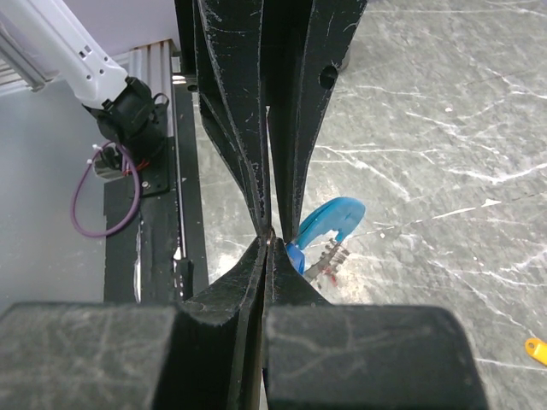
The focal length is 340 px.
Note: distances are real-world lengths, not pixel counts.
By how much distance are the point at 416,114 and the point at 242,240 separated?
357 mm

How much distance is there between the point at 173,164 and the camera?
0.586 meters

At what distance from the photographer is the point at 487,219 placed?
18.33 inches

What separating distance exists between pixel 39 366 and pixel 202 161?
0.569 metres

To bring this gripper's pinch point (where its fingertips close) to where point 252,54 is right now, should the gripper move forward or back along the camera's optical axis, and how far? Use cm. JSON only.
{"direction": "back", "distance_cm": 2.9}

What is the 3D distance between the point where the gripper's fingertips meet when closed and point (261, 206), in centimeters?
1.8

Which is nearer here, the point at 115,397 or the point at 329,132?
the point at 115,397

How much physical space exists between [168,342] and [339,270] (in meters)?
0.445

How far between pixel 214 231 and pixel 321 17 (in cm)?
42.9

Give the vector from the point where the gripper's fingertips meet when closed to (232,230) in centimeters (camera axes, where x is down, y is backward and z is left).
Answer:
(2.2, -36.3, 6.7)

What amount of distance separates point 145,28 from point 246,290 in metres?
0.799

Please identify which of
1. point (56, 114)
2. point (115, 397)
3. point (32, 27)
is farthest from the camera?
point (56, 114)

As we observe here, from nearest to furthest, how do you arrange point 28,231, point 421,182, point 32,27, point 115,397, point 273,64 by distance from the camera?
point 115,397 → point 273,64 → point 32,27 → point 421,182 → point 28,231

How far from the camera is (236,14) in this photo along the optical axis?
0.358ft

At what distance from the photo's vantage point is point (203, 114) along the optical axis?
0.181 m

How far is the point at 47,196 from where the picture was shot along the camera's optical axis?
1.926 feet

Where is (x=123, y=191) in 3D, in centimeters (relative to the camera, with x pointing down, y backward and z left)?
(-2.0, -56.5, 26.4)

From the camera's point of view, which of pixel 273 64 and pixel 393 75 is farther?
pixel 393 75

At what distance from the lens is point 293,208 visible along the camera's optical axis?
0.525ft

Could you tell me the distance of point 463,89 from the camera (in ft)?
1.889

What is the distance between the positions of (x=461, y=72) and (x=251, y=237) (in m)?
0.473

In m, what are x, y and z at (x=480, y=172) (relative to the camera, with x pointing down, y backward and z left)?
(-0.047, -0.501, -0.302)

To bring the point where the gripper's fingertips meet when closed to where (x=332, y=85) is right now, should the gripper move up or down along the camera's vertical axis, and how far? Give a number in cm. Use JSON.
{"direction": "up", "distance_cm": 6.6}

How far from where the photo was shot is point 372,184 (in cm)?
51.5

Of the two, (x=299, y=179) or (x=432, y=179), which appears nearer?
(x=299, y=179)

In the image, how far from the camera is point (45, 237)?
547 millimetres

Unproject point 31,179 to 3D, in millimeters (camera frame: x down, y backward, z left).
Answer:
(-43, -610, 456)
